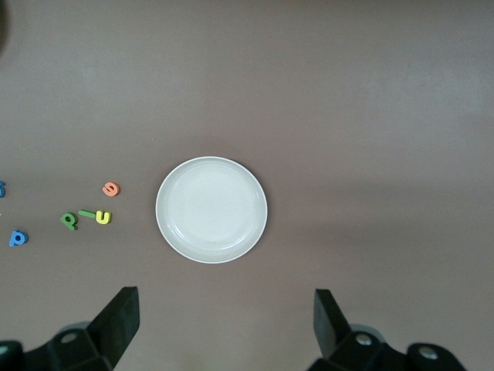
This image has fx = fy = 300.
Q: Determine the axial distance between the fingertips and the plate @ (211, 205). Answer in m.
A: 0.390 metres
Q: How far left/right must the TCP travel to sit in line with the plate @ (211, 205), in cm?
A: left 5.4 centimetres
